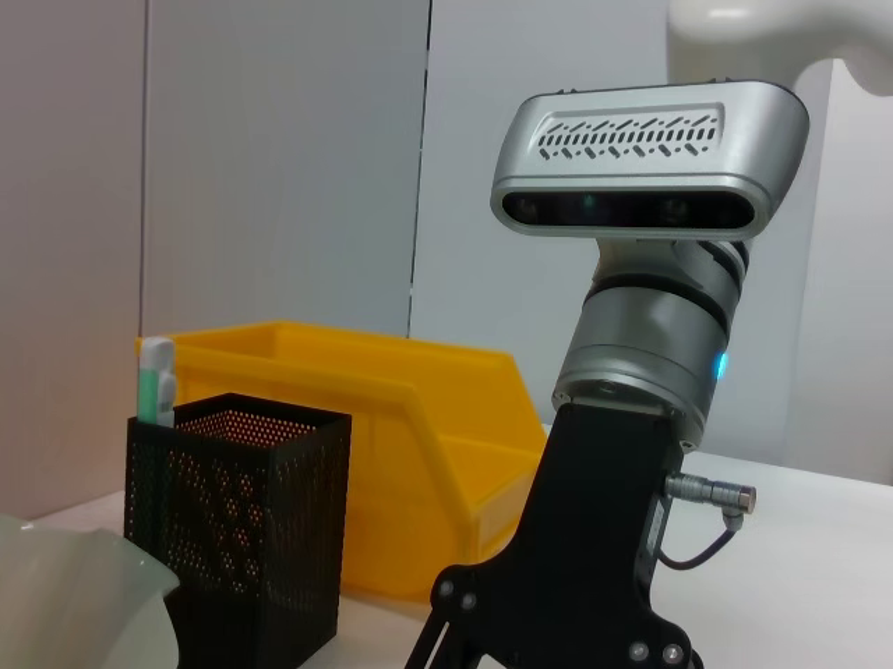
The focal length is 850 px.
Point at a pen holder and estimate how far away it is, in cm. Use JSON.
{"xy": [239, 514], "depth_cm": 35.1}
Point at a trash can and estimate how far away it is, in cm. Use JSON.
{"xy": [406, 431], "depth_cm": 43.1}
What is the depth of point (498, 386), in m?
0.551
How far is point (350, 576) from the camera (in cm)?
46.5
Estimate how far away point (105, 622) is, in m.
0.337
